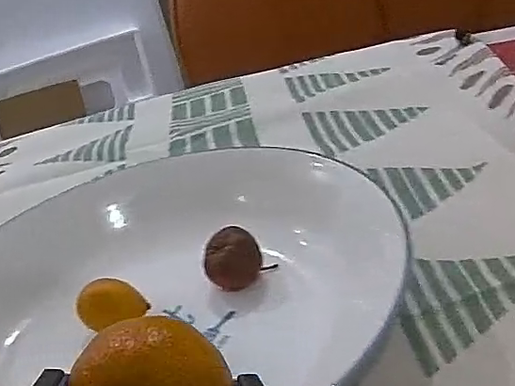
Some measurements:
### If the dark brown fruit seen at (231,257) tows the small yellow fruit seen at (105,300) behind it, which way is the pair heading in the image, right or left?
right

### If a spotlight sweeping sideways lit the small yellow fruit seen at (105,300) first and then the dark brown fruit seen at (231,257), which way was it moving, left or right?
right

